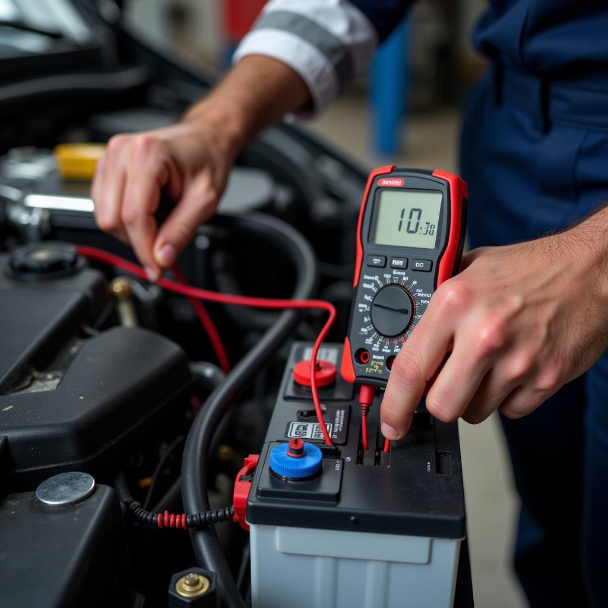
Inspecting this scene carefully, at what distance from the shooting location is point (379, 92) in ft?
12.8

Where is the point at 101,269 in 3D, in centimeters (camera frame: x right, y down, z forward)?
(-26, -4, 91)

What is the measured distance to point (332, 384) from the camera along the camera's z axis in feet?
1.95

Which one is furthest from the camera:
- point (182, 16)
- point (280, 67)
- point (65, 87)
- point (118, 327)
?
point (182, 16)

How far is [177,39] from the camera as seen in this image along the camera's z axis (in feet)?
19.9

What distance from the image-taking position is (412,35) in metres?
4.55

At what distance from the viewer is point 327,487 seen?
45cm

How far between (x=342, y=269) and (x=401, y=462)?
2.04 feet

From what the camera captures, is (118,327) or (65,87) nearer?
(118,327)

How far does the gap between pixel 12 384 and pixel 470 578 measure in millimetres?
393

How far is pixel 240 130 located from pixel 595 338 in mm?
504

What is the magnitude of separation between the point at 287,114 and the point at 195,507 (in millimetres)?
683

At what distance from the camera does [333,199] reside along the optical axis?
46.9 inches

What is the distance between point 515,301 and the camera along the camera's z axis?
1.59 feet

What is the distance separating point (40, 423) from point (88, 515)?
0.09 metres

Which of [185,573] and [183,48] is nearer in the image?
[185,573]

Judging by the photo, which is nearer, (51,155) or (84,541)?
(84,541)

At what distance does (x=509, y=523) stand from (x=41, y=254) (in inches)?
52.1

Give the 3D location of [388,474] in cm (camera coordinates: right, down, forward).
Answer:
(6, 12, 48)

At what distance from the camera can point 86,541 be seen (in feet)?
1.40

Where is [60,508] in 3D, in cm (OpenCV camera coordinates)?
(-16, 13, 45)

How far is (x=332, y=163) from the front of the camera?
1.32 m

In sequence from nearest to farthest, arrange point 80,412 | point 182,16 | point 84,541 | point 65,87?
point 84,541 < point 80,412 < point 65,87 < point 182,16
